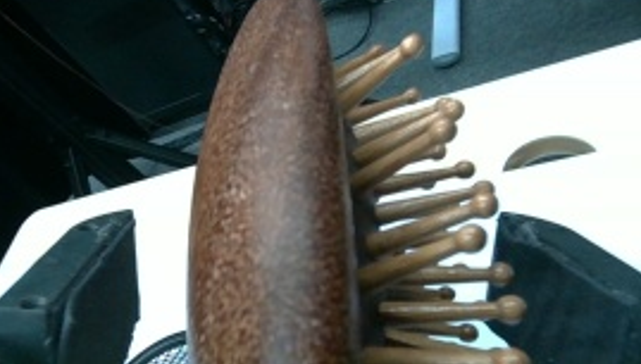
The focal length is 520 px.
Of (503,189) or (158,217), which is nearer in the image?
(503,189)

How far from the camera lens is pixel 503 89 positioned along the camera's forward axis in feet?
1.165

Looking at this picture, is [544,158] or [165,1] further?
[165,1]

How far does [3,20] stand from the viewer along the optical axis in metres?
1.266

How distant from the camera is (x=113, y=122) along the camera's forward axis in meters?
1.578

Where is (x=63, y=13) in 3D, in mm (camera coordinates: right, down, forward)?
(-707, -466, 1380)

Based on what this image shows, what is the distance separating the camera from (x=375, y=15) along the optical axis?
1645mm

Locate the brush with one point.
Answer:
(270, 258)

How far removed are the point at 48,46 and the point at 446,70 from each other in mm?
1063

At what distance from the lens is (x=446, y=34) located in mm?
1362

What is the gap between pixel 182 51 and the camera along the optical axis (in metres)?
1.546

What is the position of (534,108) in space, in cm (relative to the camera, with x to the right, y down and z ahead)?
(13.0, -4.5, 33.4)

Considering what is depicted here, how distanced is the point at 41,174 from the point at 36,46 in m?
0.389

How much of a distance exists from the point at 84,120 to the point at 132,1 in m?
0.379

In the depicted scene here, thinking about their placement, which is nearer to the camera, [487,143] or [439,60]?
[487,143]

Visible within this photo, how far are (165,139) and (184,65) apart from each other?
26.3 centimetres

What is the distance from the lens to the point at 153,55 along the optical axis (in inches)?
60.54

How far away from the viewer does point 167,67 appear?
5.178 feet
